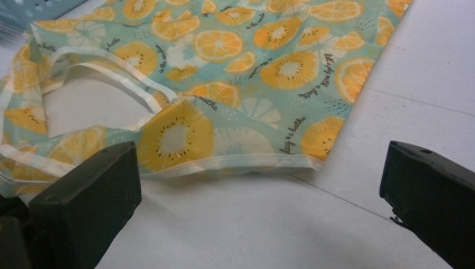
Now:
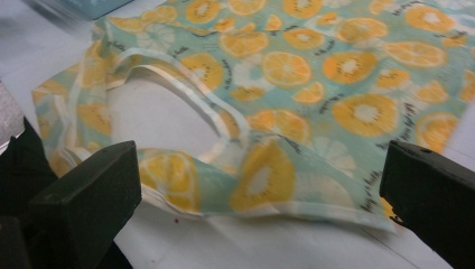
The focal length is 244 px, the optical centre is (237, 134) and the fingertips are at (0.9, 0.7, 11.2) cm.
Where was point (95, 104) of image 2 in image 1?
[28, 107]
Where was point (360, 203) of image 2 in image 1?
[280, 147]
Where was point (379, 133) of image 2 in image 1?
[301, 84]
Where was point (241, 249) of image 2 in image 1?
[175, 214]
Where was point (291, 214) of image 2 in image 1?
[216, 170]
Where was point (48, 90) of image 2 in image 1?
out of view
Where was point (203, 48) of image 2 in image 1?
[135, 37]
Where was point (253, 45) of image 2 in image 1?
[185, 27]
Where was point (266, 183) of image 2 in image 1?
[184, 142]
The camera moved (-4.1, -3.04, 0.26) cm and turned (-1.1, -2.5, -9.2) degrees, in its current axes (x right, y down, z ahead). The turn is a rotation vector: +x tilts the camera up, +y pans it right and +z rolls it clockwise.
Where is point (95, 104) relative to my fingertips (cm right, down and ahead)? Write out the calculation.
Same point in image 1: (28, 107)
Lens distortion: small
Without the rotation = (28, 107) rotated by (1.1, 2.5, 9.2) degrees = (52, 72)
Shift in x = 52 - 95 = -43 px
Pixels from centre = 52 - 237 = -185 px
Depth = (focal length * move right - pixels from centre * move ahead) / shift = (244 * (-4.1) - (-185) * 0.26) / (-43) = (-1000.4 - (-48.1)) / (-43) = -952.3 / (-43) = 22.1 cm
Right of the camera = (x - centre x) * depth / focal length = (95 - 237) * 22.1 / 244 = -12.9 cm
Down from the camera = (y - centre y) * depth / focal length = (104 - 134) * 22.1 / 244 = -2.7 cm
Offset = (right, down, depth) - fingertips = (-12.9, -2.7, 22.1) - (0.9, 0.7, 11.2) = (-13.8, -3.4, 10.9) cm
Between the fingers? no
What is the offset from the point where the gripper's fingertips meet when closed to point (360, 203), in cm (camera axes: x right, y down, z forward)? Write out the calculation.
Same point in image 1: (280, 147)
Lens distortion: small
Without the rotation = (280, 147) rotated by (1.1, 2.5, 9.2) degrees = (289, 150)
Shift in x = 289 - 360 = -71 px
Pixels from centre = 289 - 237 = 52 px
Depth = (focal length * move right - pixels from centre * move ahead) / shift = (244 * (-4.1) - 52 * 0.26) / (-71) = (-1000.4 - 13.52) / (-71) = -1013.92 / (-71) = 14.3 cm
Right of the camera = (x - centre x) * depth / focal length = (360 - 237) * 14.3 / 244 = 7.2 cm
Down from the camera = (y - centre y) * depth / focal length = (203 - 134) * 14.3 / 244 = 4.0 cm
Offset = (right, down, depth) - fingertips = (7.2, 4.0, 14.3) - (0.9, 0.7, 11.2) = (6.3, 3.3, 3.1) cm
Between the fingers? no
